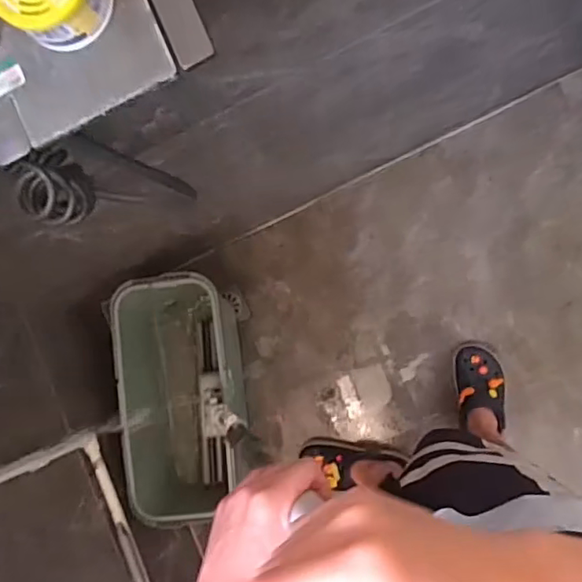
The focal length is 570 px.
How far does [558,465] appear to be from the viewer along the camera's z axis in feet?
4.058

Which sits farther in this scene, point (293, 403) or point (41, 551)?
point (293, 403)

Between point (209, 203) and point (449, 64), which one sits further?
point (209, 203)

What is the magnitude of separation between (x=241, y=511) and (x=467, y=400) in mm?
965

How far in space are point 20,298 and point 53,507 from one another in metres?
0.387

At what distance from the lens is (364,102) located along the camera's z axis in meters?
0.990

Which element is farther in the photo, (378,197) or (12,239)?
(378,197)

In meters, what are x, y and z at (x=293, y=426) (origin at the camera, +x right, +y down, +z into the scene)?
(0.009, 0.337, 1.403)

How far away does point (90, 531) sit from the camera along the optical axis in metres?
1.115

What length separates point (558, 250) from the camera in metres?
1.294

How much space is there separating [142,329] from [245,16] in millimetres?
868

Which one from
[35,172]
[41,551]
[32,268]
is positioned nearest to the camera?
[35,172]

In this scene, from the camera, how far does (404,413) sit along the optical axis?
1.372 meters

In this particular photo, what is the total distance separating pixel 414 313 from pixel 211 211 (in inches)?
21.13

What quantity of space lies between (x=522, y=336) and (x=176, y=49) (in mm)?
1130

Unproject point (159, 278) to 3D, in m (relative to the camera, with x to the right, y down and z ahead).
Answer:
(-0.275, -0.025, 1.244)

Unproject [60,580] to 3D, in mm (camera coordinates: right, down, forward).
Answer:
(-402, 509, 1016)

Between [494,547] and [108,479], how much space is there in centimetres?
111.1

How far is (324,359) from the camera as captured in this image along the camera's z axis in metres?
1.396

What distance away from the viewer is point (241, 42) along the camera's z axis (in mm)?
669

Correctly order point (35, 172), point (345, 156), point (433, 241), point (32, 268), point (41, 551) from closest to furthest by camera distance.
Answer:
point (35, 172)
point (41, 551)
point (32, 268)
point (345, 156)
point (433, 241)

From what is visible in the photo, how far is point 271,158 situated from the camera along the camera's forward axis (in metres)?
1.095

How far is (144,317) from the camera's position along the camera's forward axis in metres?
1.351
